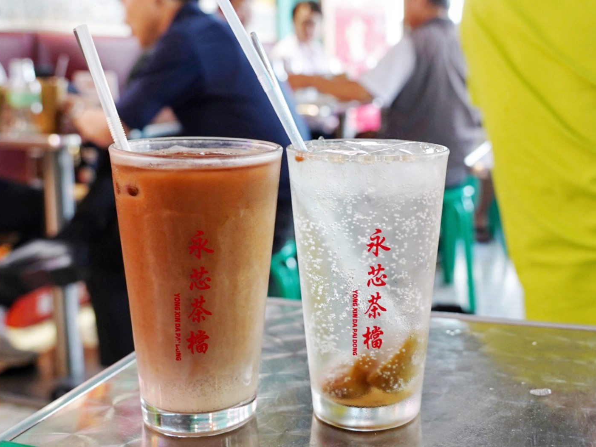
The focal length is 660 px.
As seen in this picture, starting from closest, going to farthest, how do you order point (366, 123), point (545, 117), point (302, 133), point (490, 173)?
point (545, 117) < point (302, 133) < point (490, 173) < point (366, 123)

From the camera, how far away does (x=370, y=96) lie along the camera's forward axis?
130 inches

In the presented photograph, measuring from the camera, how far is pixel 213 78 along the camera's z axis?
1.95 meters

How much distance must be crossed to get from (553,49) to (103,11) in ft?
15.6

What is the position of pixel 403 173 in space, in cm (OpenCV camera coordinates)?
(8, -4, 52)

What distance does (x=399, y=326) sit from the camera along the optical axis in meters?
0.56

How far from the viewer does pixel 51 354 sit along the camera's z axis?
9.26 feet

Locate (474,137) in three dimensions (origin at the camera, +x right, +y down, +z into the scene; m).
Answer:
(0.88, -0.43, 3.27)

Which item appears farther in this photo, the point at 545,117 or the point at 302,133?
the point at 302,133

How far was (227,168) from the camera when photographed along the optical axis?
526 millimetres

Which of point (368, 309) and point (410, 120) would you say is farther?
point (410, 120)

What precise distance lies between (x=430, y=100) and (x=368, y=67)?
503 cm

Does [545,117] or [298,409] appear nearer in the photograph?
[298,409]

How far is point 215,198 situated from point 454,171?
2783 millimetres

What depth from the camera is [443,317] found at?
873mm

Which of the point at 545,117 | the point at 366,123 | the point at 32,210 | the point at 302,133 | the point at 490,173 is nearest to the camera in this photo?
the point at 545,117

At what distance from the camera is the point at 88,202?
2131 millimetres

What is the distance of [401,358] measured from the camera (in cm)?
56

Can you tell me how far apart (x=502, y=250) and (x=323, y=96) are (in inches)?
68.7

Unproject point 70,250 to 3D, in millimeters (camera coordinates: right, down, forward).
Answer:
(-731, 88, 2140)

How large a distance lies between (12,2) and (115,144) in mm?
4649

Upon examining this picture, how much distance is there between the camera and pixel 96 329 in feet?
7.59

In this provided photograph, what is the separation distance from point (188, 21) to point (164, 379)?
5.20 ft
